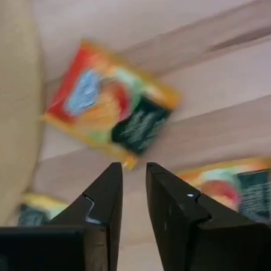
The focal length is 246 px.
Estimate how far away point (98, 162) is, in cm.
18.7
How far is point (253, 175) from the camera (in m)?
0.172
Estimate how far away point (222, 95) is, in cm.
16.4
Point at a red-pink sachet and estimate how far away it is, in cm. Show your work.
Pixel: (111, 105)
Opposite edges: (62, 77), (159, 132)
Size in pixels = √((159 − 62)² + (132 − 77)²) = 112 px
Real size ≈ 7.7 cm
Depth = focal length × real size ÷ size in pixels = 246 × 7.7 ÷ 112 = 16.9 cm
